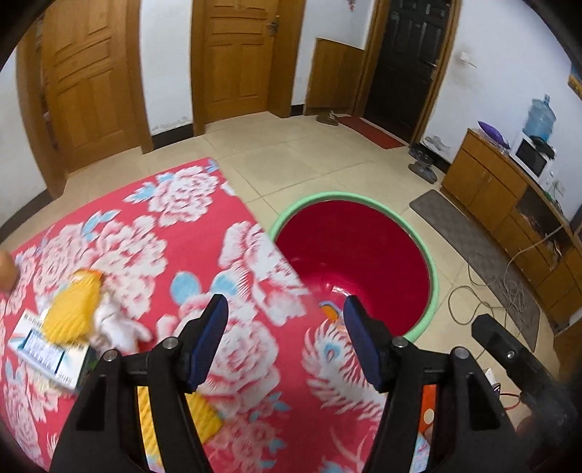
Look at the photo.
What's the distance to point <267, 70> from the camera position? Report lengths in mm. 1720 mm
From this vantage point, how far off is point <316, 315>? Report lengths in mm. 207 mm
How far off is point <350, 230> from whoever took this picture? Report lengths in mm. 381 mm
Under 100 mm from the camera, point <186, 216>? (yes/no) no
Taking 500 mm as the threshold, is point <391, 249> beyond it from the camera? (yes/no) no
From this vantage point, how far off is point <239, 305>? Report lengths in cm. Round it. 21 cm
